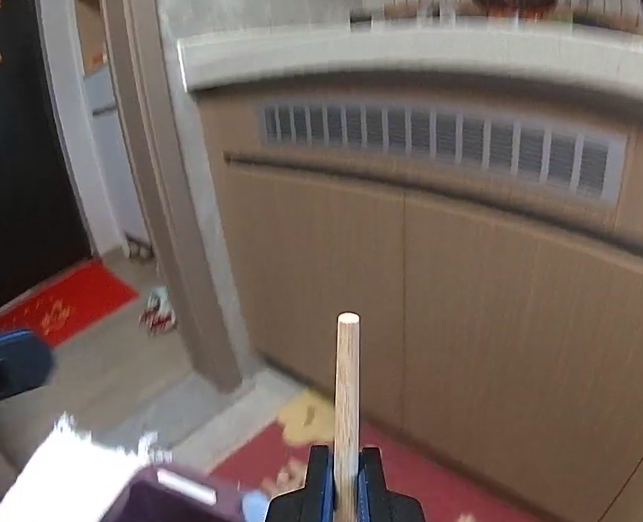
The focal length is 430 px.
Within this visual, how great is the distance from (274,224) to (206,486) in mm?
686

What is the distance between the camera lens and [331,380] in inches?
38.03

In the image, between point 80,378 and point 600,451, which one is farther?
point 80,378

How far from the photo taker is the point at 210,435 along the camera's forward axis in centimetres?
102.2

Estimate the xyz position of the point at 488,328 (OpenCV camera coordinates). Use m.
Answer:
(0.244, 0.093, 0.589)

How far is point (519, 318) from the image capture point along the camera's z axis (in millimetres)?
543

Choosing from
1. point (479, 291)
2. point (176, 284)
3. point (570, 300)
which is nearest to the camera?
point (570, 300)

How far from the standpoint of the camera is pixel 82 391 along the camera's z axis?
1.222 metres

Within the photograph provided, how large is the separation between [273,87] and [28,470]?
667mm

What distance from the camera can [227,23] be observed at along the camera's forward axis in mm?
864

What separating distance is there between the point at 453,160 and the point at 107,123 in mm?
1720

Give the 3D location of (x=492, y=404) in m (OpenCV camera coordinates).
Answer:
(0.281, 0.228, 0.637)

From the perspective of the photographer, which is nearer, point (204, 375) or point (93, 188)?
point (204, 375)

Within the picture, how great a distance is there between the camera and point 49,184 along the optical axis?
75.12 inches

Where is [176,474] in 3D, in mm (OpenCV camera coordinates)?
(-86, 120, 216)

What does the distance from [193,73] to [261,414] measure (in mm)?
846

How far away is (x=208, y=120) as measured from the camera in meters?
0.878

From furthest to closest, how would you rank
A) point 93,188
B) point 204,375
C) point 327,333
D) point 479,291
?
1. point 93,188
2. point 204,375
3. point 327,333
4. point 479,291

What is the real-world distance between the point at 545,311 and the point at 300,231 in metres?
0.467

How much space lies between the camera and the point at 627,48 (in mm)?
298

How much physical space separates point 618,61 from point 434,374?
575 millimetres

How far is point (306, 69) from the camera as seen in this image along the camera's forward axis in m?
0.604

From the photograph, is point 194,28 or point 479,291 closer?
point 479,291
